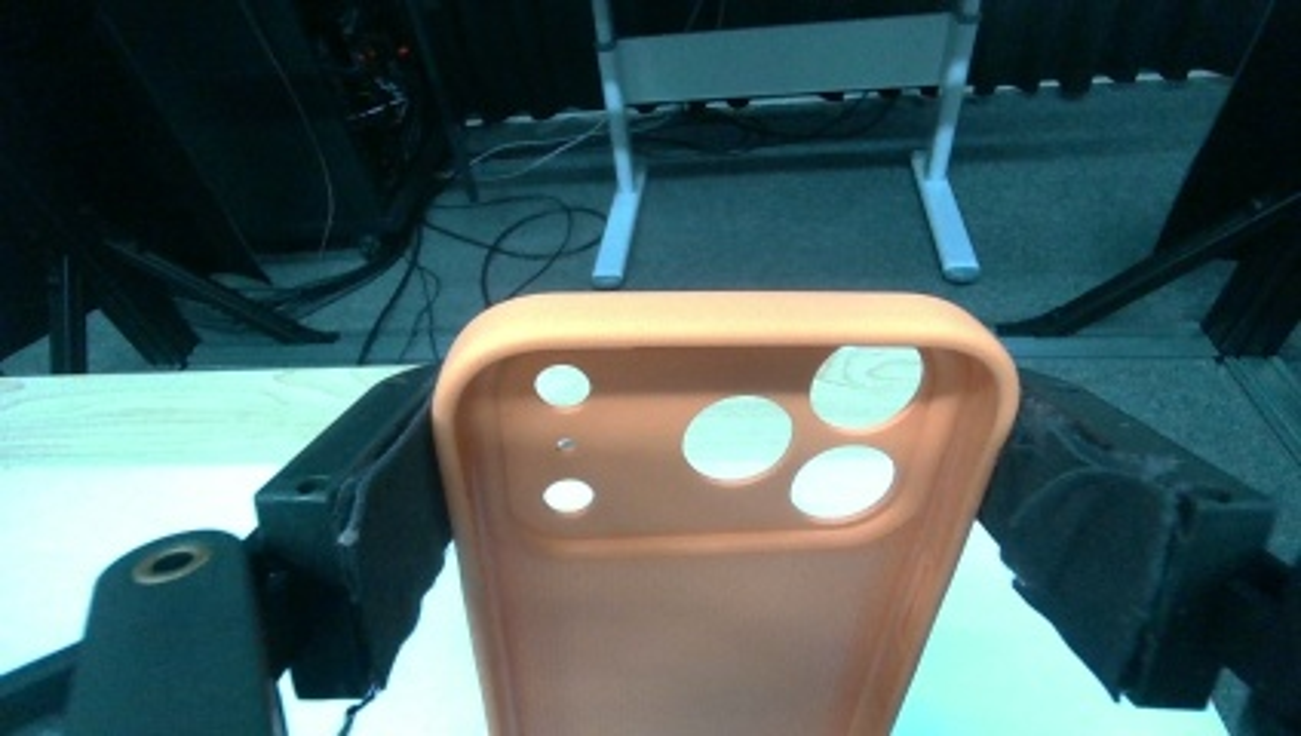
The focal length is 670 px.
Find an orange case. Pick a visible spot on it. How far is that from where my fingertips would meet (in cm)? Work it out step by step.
Where the fingertips would meet: at (701, 405), depth: about 11.2 cm
Orange case: at (688, 608), depth: about 10.2 cm
Forward = object depth - fingertip depth = 10.2 - 11.2 = -1.0 cm
Right of the fingertips: about -0.3 cm
Down from the fingertips: about 3.1 cm
Total distance = sqrt(forward^2 + right^2 + down^2) = sqrt((-1.0)^2 + (-0.3)^2 + 3.1^2) = 3.3 cm
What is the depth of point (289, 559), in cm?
6.5
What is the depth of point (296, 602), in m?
0.066
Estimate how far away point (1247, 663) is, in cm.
6.3
